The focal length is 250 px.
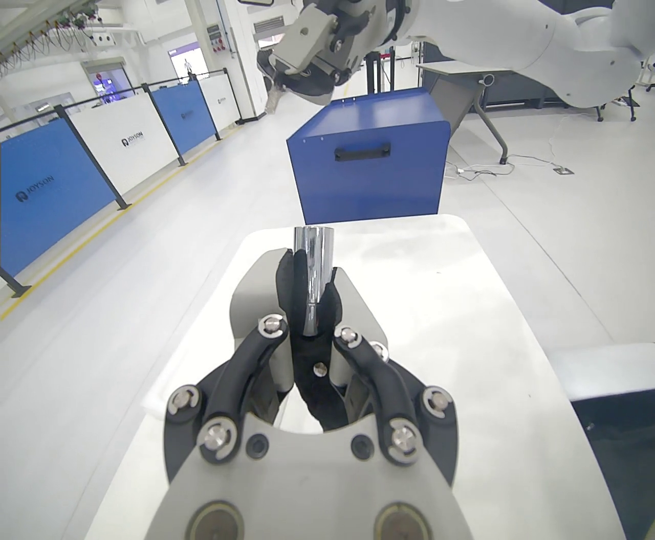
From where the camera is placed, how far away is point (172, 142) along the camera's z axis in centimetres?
375.5

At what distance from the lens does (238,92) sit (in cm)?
513.6

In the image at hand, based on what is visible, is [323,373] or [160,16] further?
[160,16]

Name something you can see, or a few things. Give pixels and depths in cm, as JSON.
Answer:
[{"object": "blue cabinet", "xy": [369, 164], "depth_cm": 64.0}, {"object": "small key", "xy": [273, 99], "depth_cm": 16.7}, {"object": "chrome cylinder", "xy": [312, 266], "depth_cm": 11.8}]

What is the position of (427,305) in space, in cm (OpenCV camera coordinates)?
(20.4, 5.6, 43.7)

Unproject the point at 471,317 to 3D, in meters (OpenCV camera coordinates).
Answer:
(0.264, 0.072, 0.402)

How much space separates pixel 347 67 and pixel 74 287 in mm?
2559

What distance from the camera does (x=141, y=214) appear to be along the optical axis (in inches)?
106.33

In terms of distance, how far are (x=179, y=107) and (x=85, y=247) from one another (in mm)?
2856

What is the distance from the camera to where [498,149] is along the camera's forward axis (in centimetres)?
233.8

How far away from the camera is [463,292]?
0.442 meters

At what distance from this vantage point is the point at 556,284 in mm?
1119

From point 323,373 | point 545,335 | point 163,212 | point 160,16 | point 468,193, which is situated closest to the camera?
point 323,373

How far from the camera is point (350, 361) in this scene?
3.25 inches

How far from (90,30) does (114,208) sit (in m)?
3.717

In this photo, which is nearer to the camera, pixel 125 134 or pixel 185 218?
pixel 185 218

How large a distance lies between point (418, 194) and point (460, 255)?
23.6cm

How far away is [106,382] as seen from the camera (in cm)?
116.0
